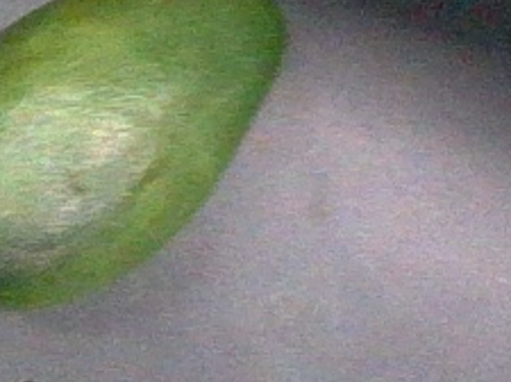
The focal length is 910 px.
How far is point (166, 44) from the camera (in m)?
0.171
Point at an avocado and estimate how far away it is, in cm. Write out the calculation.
Pixel: (85, 142)
Opposite edges: (2, 33), (188, 219)
Size in pixels = sqrt((188 - 2)^2 + (219 - 33)^2) = 263 px
Actual size: about 5.0 cm
Depth = focal length * actual size / size in pixels = 910 * 5.0 / 263 = 17.3 cm
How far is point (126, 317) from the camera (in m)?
0.211
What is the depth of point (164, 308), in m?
0.212
